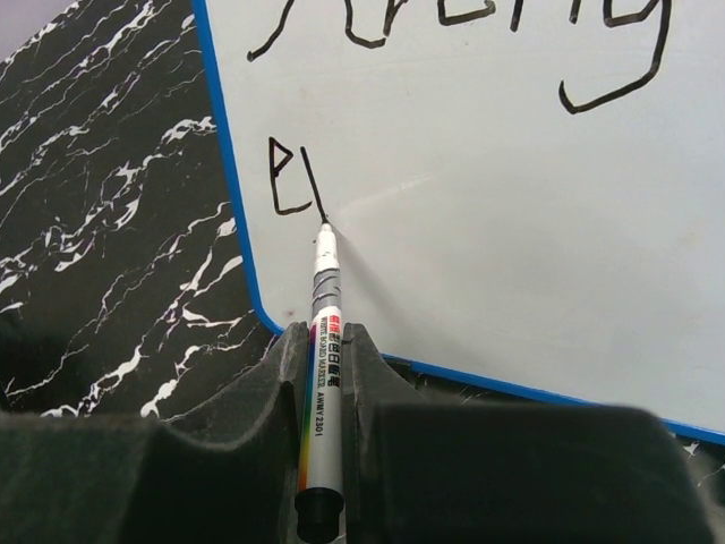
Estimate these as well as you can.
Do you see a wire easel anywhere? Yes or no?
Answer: No.
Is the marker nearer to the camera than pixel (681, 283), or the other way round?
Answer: The marker is nearer.
